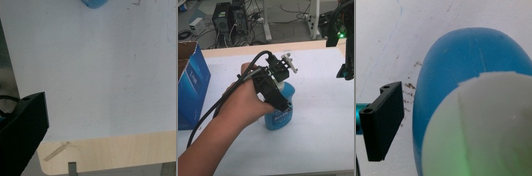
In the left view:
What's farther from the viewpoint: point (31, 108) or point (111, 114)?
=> point (111, 114)
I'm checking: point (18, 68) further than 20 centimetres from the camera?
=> yes
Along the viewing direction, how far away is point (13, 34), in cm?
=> 30.3 centimetres
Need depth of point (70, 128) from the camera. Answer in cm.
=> 36.2 centimetres
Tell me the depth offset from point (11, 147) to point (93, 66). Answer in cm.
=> 24.9 centimetres
